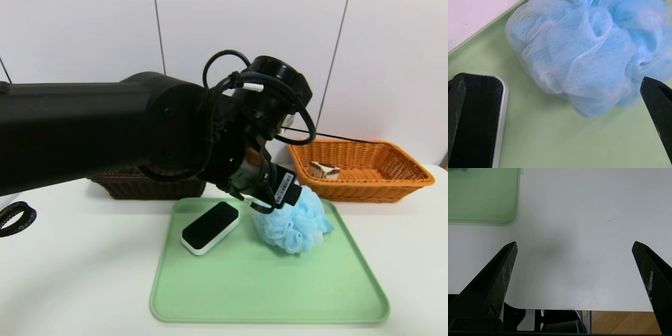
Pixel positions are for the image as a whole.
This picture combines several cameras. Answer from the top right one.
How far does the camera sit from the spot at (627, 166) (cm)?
26.5 centimeters.

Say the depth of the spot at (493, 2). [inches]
11.4 inches.

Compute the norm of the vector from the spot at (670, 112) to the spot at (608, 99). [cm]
7.9 centimeters.

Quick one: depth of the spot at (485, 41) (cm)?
28.1 centimeters.

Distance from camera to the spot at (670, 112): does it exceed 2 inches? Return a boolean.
True

